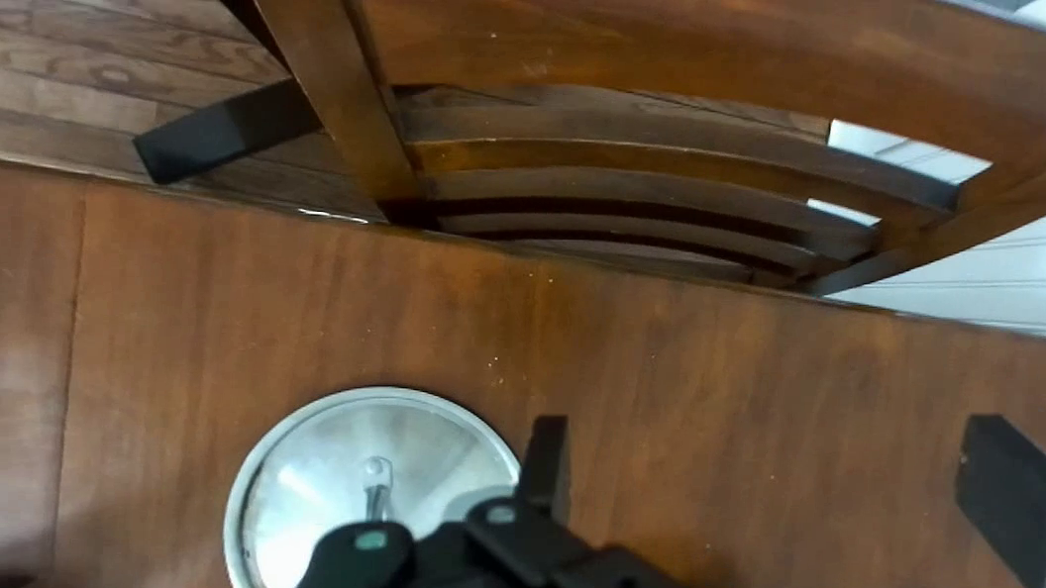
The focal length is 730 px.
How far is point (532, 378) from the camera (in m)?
0.486
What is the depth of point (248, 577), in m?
0.464
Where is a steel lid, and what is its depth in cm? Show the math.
Location: (385, 453)
Endpoints: (225, 554), (471, 412)
Size in the image = sqrt((471 - 225)**2 + (554 - 412)**2) = 284 px
True size ~ 17.7 cm
Depth = focal length * true size / size in the image = 730 * 17.7 / 284 = 45.5 cm
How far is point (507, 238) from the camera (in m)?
0.609
